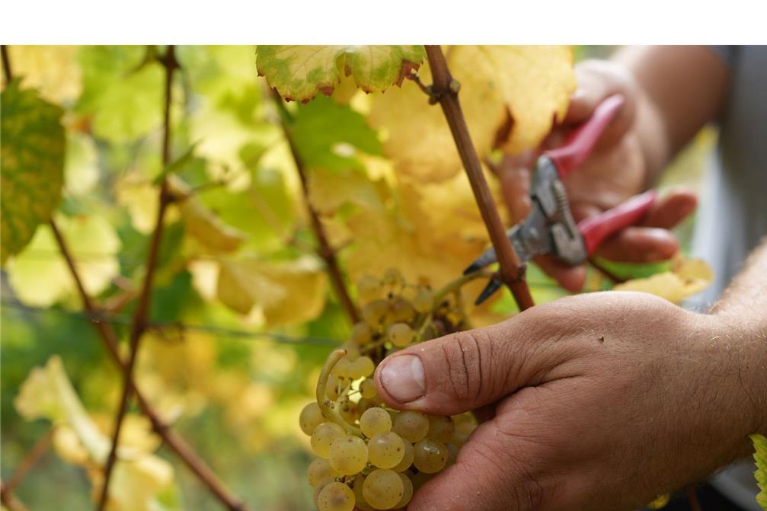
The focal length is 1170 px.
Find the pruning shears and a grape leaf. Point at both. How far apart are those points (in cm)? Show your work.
Pruning shears: pixel (555, 205), depth ~ 69.7 cm
Grape leaf: pixel (483, 105), depth ~ 65.4 cm
Difference in the image plane ~ 7.0 cm
Depth difference = 69.7 - 65.4 = 4.3 cm
Distance = sqrt(difference in the image plane**2 + depth difference**2) = sqrt(7.0**2 + 4.3**2) = 8.2 cm
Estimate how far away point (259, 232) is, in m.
0.883
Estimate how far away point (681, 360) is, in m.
0.553
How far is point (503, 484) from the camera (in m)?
0.535
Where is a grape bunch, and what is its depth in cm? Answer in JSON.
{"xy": [362, 419], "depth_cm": 53.7}
